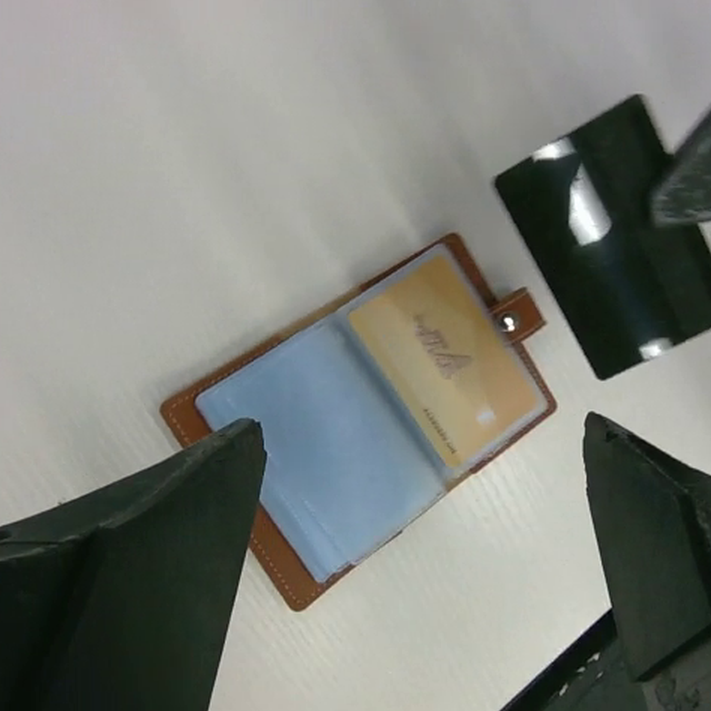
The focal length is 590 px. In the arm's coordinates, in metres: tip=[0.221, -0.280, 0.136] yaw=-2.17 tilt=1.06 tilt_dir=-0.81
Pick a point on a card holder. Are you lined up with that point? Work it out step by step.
Card holder: pixel (377, 416)
Spot straight below the gripper: (334, 437)
Error right in the image ≈ 0.019 m
Error up in the image ≈ 0.009 m
Image right, in the arm's axes = (cos(yaw), sin(yaw)) = (cos(-2.17), sin(-2.17)) = (-0.564, -0.826)
Image up, in the arm's axes = (-sin(yaw), cos(yaw)) = (0.826, -0.564)
Move = error right × image right + error up × image up = 0.019 × (-0.564, -0.826) + 0.009 × (0.826, -0.564) = (-0.003, -0.021) m
New position = tip + move = (0.221, -0.280) + (-0.003, -0.021) = (0.218, -0.301) m
Distance to move = √((-0.003)² + (-0.021)²) = 0.021 m
Lined up (within 0.02 m)? 0.021 ≥ 0.02, so no
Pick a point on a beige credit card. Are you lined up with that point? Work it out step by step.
Beige credit card: pixel (428, 332)
Spot straight below the gripper: (334, 437)
Error right in the image ≈ 0.041 m
Error up in the image ≈ 0.048 m
Image right, in the arm's axes = (cos(yaw), sin(yaw)) = (cos(-2.17), sin(-2.17)) = (-0.564, -0.826)
Image up, in the arm's axes = (-sin(yaw), cos(yaw)) = (0.826, -0.564)
Move = error right × image right + error up × image up = 0.041 × (-0.564, -0.826) + 0.048 × (0.826, -0.564) = (0.017, -0.061) m
New position = tip + move = (0.221, -0.280) + (0.017, -0.061) = (0.238, -0.341) m
Distance to move = √(0.017² + (-0.061)²) = 0.063 m
Lined up (within 0.02 m)? 0.063 ≥ 0.02, so no
